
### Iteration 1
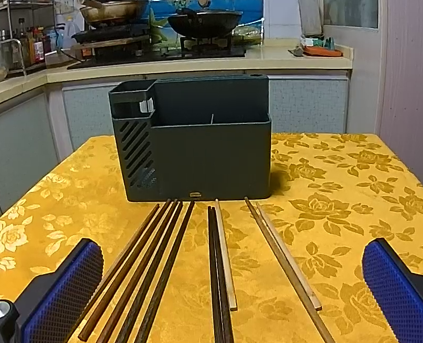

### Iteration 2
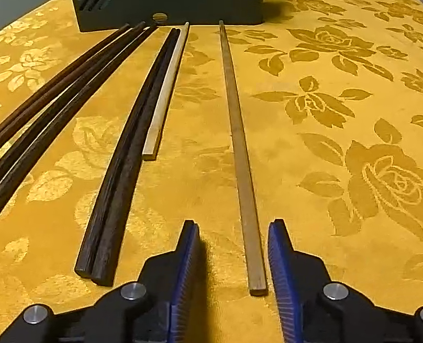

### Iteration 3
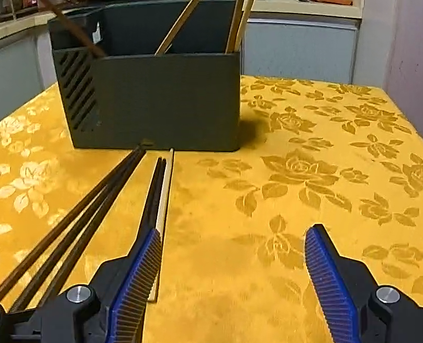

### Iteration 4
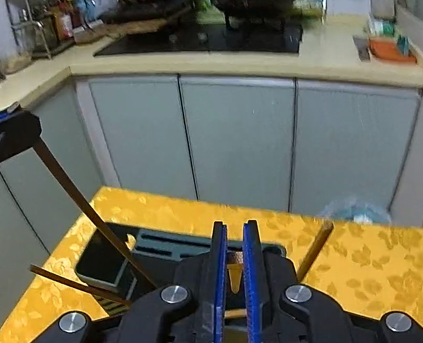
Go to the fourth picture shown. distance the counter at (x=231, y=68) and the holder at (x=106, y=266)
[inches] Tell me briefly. Just about 27.9 inches.
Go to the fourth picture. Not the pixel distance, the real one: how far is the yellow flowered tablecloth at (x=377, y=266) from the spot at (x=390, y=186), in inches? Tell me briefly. My estimate is 26.4 inches.
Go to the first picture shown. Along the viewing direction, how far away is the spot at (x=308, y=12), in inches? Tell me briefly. Depth: 52.1 inches.
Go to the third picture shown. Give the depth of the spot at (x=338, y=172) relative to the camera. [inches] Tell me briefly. 12.7 inches, roughly.
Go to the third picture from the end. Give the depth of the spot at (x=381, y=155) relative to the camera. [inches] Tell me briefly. Close to 6.3 inches.
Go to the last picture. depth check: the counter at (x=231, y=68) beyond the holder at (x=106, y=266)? Yes.
